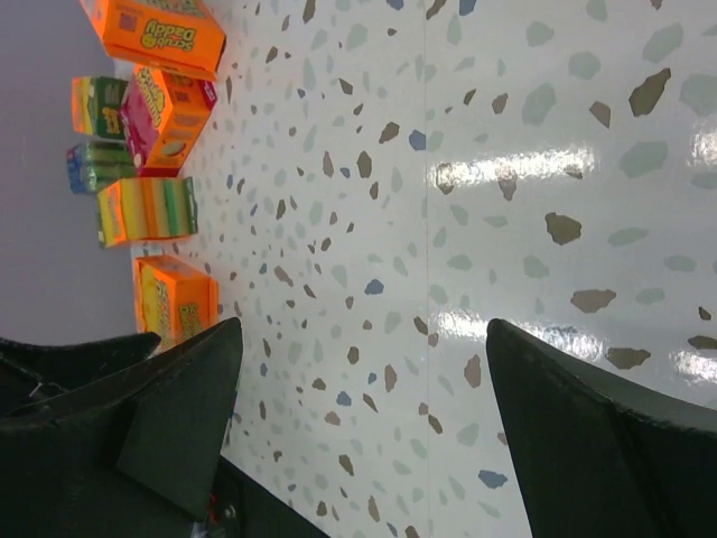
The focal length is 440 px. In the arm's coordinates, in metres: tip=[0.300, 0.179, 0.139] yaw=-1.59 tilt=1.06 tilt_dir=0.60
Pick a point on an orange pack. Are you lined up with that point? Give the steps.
Orange pack: at (175, 36)
Going straight down, the gripper lands at: (534, 295)
Error right in the image ~ -0.316 m
Error up in the image ~ 0.217 m
Image right, in the arm's axes = (cos(yaw), sin(yaw)) = (cos(-1.59), sin(-1.59)) = (-0.019, -1.000)
Image up, in the arm's axes = (-sin(yaw), cos(yaw)) = (1.000, -0.019)
Move = error right * image right + error up * image up = -0.316 * (-0.019, -1.000) + 0.217 * (1.000, -0.019) = (0.223, 0.312) m
New position = tip + move = (0.300, 0.179) + (0.223, 0.312) = (0.523, 0.491) m
Distance to move = sqrt(0.223**2 + 0.312**2) = 0.384 m
Lined up (within 0.02 m)? 0.384 >= 0.02, so no
